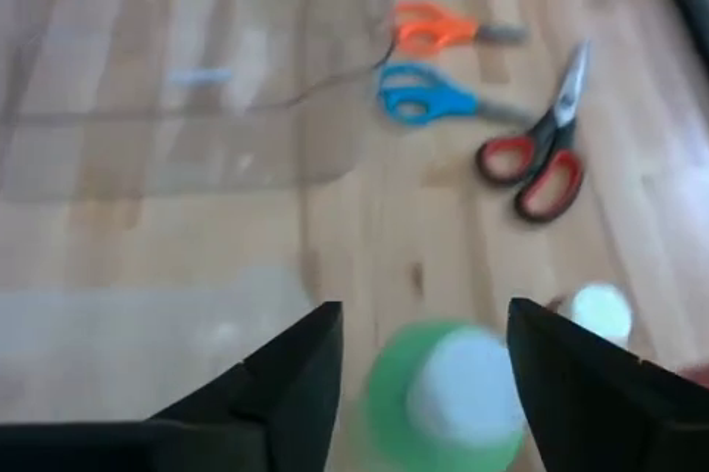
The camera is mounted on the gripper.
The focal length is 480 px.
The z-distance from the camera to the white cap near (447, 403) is 0.134 metres.
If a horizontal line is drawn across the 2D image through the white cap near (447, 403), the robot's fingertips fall above it.
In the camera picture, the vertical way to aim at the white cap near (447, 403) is down.
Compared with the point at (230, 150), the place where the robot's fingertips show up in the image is lower.
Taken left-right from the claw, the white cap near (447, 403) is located 0.005 metres right.
